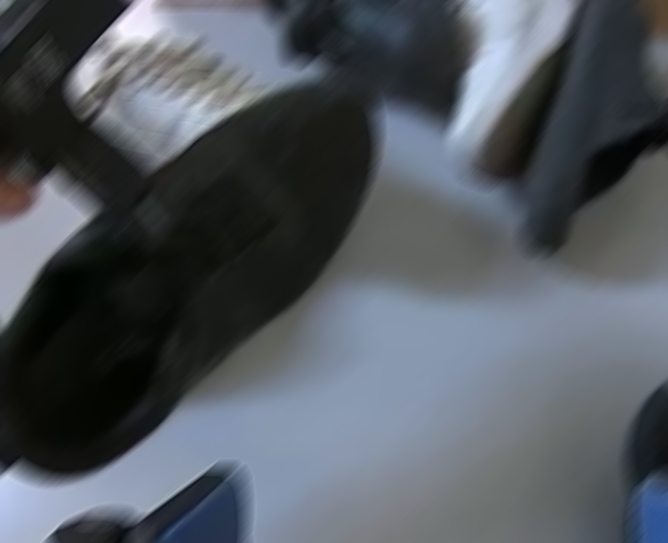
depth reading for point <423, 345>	22.5 inches
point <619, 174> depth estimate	24.6 inches
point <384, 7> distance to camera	25.0 inches
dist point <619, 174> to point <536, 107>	4.2 inches
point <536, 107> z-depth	23.3 inches
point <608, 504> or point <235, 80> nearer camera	point <608, 504>
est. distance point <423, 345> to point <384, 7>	12.0 inches
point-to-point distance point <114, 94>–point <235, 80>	4.4 inches
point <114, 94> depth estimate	23.5 inches
